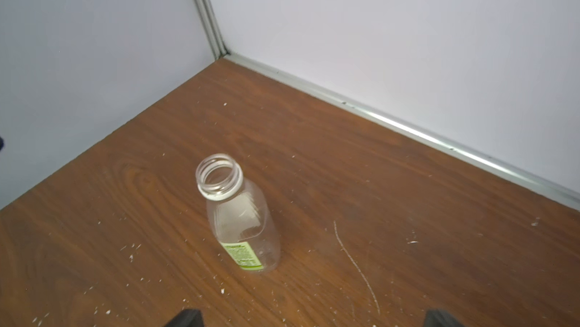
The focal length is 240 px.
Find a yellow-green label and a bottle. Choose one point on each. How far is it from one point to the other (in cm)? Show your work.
Yellow-green label: pixel (241, 252), depth ≈ 29.3 cm
Bottle: pixel (241, 222), depth ≈ 25.9 cm
Difference across the image ≈ 4.0 cm
Depth difference = 29.3 - 25.9 = 3.4 cm
Straight-line distance = sqrt(difference across the image^2 + depth difference^2) = sqrt(4.0^2 + 3.4^2) = 5.2 cm
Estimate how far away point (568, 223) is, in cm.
39.1
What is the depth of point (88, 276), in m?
0.378
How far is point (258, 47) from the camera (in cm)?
61.7
